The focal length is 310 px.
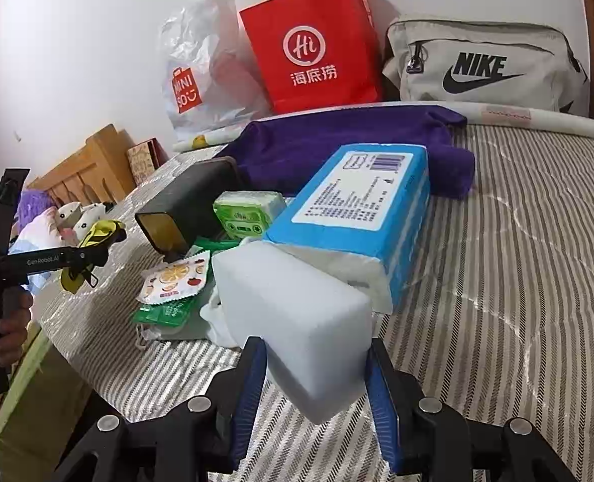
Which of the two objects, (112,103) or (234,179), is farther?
(112,103)

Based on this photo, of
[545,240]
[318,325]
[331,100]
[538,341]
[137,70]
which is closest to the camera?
[318,325]

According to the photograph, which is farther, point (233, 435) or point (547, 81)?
point (547, 81)

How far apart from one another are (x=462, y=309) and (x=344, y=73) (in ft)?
1.622

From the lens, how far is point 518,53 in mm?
334

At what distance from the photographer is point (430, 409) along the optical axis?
0.219 ft

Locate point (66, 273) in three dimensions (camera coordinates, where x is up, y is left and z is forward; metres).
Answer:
(-0.030, 0.262, 0.277)

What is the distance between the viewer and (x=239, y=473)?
0.468 ft

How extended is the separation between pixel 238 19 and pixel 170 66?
0.607 ft

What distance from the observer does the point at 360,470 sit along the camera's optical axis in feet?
0.425

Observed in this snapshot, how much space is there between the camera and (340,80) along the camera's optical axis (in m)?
0.531

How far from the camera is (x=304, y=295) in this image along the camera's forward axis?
103 millimetres

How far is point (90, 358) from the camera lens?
0.830ft

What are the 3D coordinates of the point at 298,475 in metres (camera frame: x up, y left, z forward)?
(-0.130, 0.001, 0.136)

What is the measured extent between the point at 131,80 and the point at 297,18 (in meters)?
0.673

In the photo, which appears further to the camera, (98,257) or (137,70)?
(137,70)

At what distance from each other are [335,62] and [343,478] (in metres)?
0.604

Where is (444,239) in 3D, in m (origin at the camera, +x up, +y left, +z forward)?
(0.003, -0.126, 0.243)

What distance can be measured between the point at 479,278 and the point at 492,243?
4.5cm

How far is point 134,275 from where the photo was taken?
34.6cm

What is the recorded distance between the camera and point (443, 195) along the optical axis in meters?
0.286

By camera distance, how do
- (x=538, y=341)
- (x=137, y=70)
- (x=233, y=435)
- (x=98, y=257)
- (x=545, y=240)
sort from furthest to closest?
(x=137, y=70)
(x=98, y=257)
(x=545, y=240)
(x=538, y=341)
(x=233, y=435)

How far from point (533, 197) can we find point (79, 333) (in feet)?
1.753
